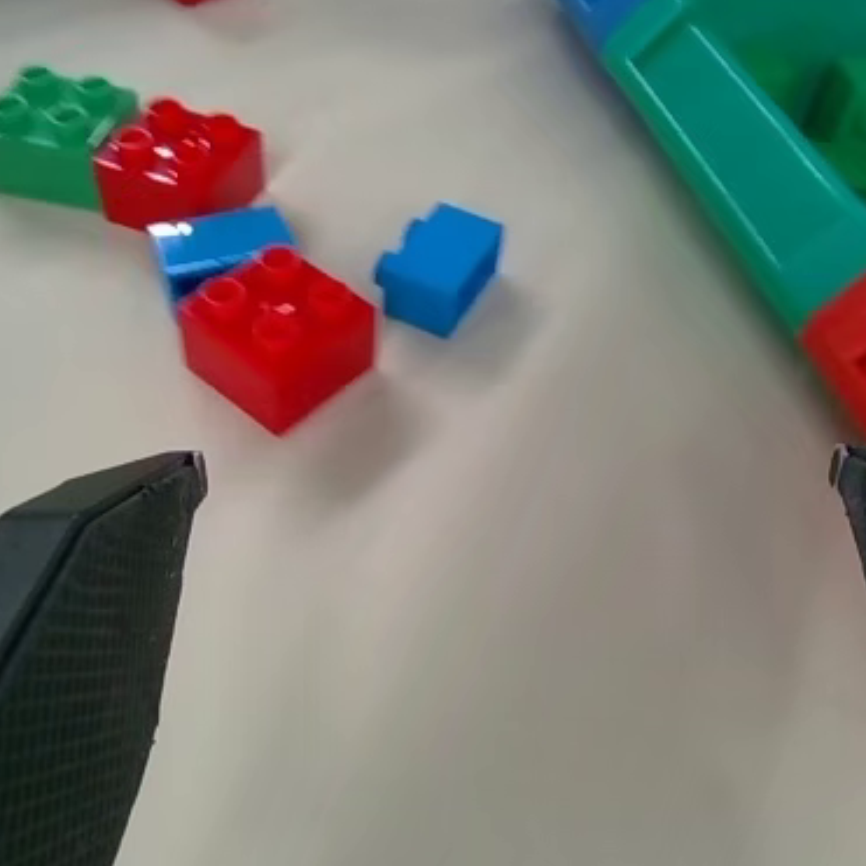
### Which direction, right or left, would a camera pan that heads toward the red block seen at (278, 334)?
left

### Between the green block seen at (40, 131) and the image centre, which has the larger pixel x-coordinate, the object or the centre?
the centre

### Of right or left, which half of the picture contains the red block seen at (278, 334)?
left

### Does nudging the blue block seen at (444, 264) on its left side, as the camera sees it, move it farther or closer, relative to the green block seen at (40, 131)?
farther

